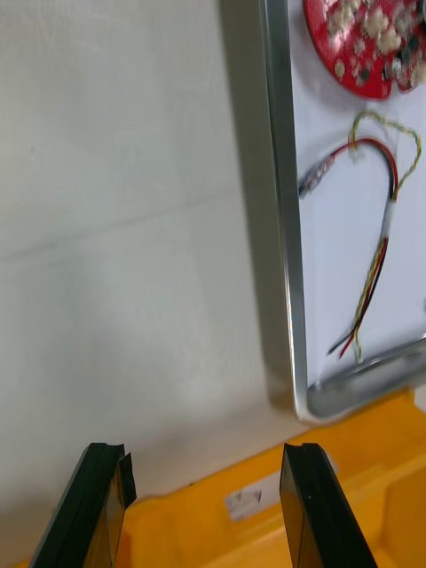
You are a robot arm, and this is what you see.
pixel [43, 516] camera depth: 9.5 in
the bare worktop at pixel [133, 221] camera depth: 7.0 in
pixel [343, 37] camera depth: 6.7 in
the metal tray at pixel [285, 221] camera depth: 7.6 in
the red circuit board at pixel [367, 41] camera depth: 6.9 in
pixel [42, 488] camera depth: 9.0 in
